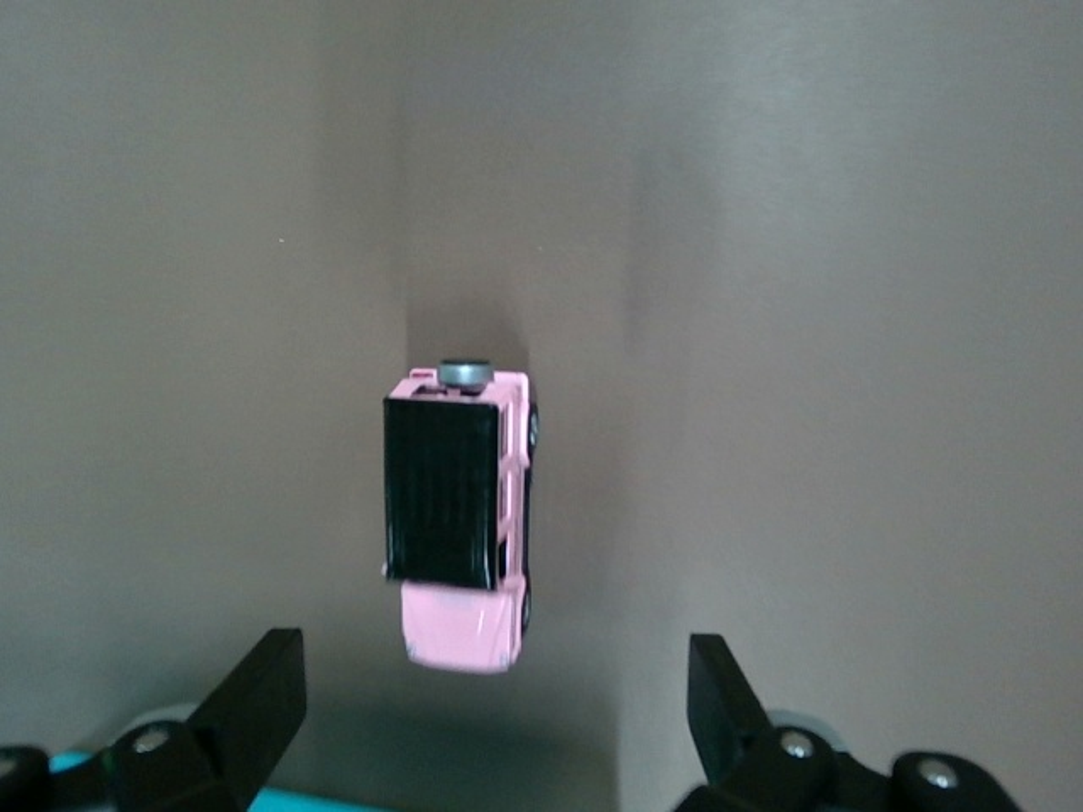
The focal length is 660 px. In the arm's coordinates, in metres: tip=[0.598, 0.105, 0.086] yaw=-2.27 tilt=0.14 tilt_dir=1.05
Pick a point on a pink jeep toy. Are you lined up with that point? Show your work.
Pink jeep toy: pixel (461, 422)
Where the gripper would land: (520, 601)
Offset right in the picture ≈ -0.012 m
Offset up in the picture ≈ 0.056 m
Picture right, in the arm's axes = (cos(yaw), sin(yaw)) = (cos(-2.27), sin(-2.27)) = (-0.644, -0.765)
Picture up, in the arm's axes = (-sin(yaw), cos(yaw)) = (0.765, -0.644)
Move = offset right * picture right + offset up * picture up = -0.012 * (-0.644, -0.765) + 0.056 * (0.765, -0.644) = (0.051, -0.027) m
Target = tip + move = (0.598, 0.105) + (0.051, -0.027) = (0.649, 0.078) m
Distance to move = sqrt(0.051^2 + (-0.027)^2) = 0.058 m
Lined up (within 0.02 m)? 0.058 >= 0.02, so no
